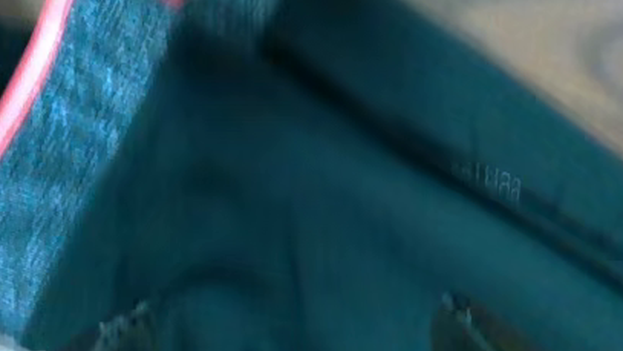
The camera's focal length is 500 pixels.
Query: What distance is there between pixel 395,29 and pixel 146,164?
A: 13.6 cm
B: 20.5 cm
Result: A
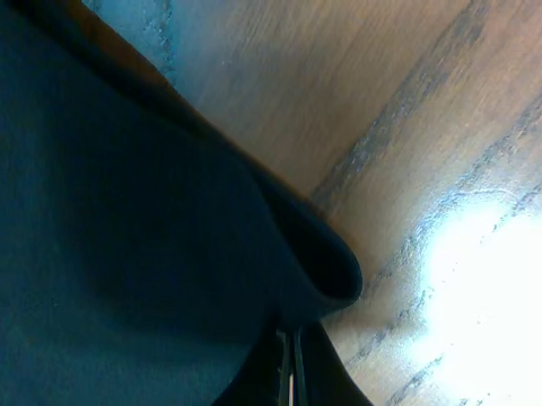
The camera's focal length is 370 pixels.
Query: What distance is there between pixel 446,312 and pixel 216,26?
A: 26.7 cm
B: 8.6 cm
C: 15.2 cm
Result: B
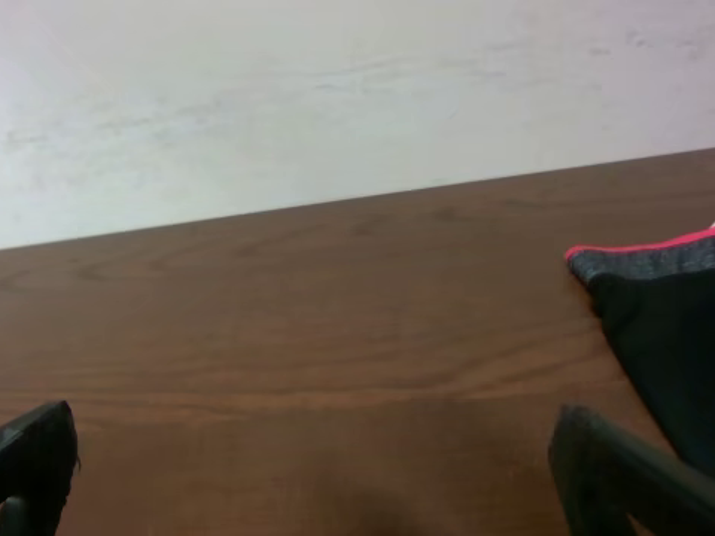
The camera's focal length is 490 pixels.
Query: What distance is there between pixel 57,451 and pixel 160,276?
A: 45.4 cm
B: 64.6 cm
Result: A
